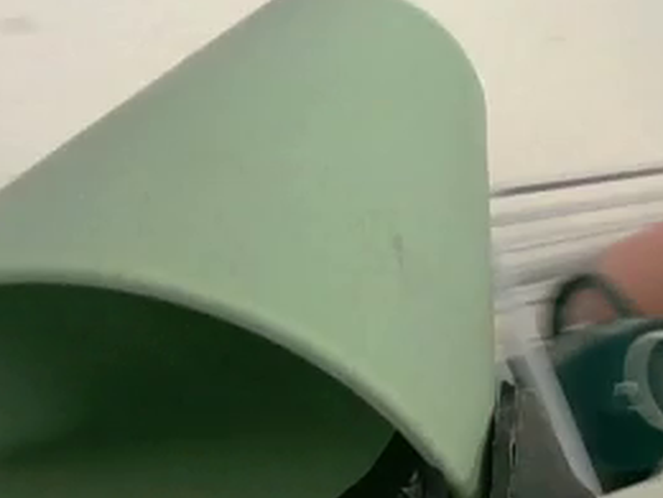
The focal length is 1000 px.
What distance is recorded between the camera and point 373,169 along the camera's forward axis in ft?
0.47

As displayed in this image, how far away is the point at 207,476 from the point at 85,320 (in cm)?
3.3

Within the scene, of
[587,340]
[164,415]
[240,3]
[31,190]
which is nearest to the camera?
[31,190]

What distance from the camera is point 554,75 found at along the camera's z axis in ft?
2.19

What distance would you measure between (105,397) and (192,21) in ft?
1.36

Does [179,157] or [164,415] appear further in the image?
[164,415]

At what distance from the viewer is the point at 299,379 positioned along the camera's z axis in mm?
188

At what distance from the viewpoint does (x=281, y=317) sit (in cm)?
10.9

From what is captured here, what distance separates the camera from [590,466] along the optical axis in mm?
435

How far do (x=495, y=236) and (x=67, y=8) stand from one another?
0.26 meters

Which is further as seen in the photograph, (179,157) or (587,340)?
(587,340)

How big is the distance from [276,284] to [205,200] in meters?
0.02

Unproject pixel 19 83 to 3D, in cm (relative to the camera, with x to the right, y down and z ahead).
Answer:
(-14.4, -7.7, 50.8)

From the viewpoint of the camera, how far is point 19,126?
499 millimetres

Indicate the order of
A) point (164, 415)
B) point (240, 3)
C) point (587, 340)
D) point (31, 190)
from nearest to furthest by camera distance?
point (31, 190), point (164, 415), point (587, 340), point (240, 3)

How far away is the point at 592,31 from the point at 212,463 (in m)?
0.60

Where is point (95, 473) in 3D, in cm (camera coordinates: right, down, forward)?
(-3.7, 3.6, 16.9)

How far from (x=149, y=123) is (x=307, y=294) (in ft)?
0.14

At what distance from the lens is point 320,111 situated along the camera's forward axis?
0.504 feet

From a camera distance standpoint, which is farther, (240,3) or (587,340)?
(240,3)

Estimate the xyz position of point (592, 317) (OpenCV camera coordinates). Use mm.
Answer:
(138, 36, 513)

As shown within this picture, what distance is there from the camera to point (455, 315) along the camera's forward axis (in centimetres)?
13.3

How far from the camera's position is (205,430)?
7.07 inches
